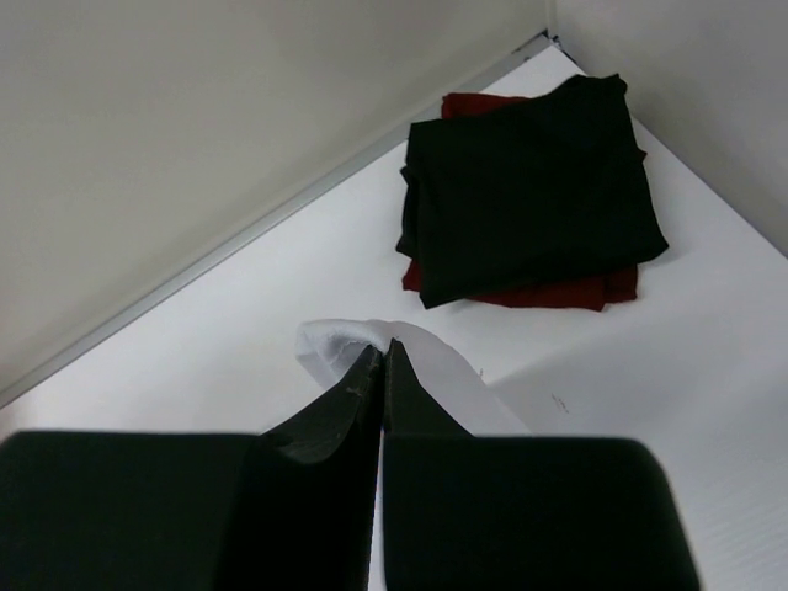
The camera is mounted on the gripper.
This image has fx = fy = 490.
(1) Was the camera aimed too far left to have the folded dark red t-shirt seen at x=542, y=293 centred?
Solution: yes
(2) If you covered the half of the photo that doesn't show the folded black t-shirt seen at x=530, y=185, which half would stay visible, left or right?
Solution: right
